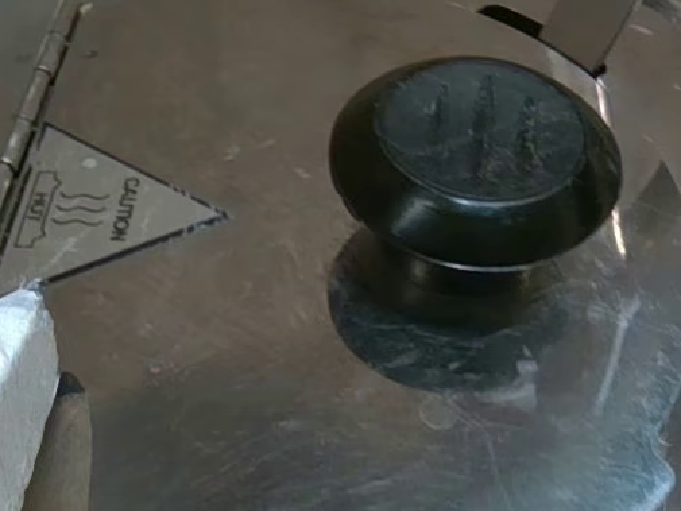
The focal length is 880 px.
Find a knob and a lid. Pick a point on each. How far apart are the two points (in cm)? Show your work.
Knob: pixel (476, 159), depth ≈ 12.7 cm
Lid: pixel (287, 465), depth ≈ 12.6 cm
Gap across the image ≈ 5.2 cm
Depth gap = 12.7 - 12.6 = 0.1 cm
Distance = sqrt(gap across the image^2 + depth gap^2) = sqrt(5.2^2 + 0.1^2) = 5.2 cm
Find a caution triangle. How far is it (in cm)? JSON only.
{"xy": [99, 213], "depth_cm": 15.3}
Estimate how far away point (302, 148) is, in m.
0.162
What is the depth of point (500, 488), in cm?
12.4
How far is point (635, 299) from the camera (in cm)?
14.1
